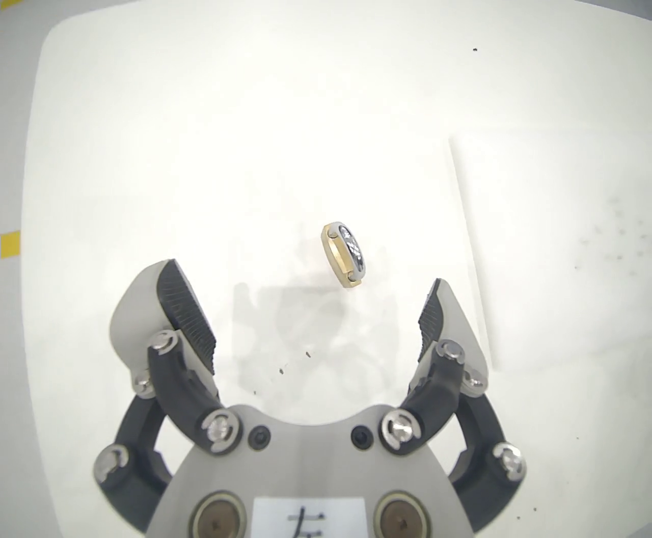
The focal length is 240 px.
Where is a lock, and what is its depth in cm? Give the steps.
Location: (345, 256)
Edges: (330, 223), (357, 285)
Size in pixels = √((357 − 330)² + (285 − 223)²) = 68 px
Actual size ≈ 4.5 cm
Depth = focal length × actual size ÷ size in pixels = 240 × 4.5 ÷ 68 = 15.9 cm
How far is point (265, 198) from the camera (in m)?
0.194
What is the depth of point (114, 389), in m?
0.180
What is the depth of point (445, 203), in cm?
19.9
